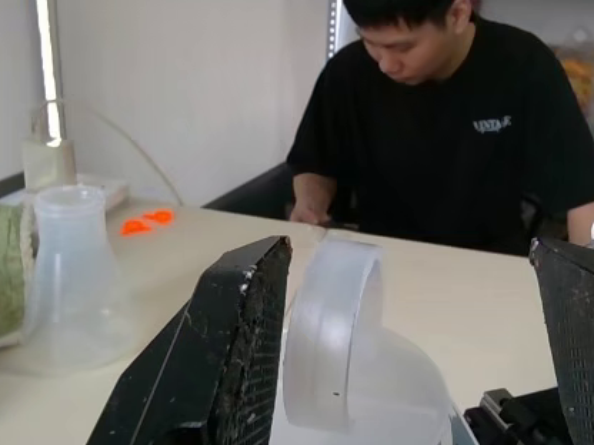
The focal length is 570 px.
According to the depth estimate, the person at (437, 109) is 913 mm from the camera.
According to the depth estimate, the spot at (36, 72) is 1005 mm from the camera.
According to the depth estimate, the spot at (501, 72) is 874 mm from the camera.
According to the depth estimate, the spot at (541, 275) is 114 mm from the camera.
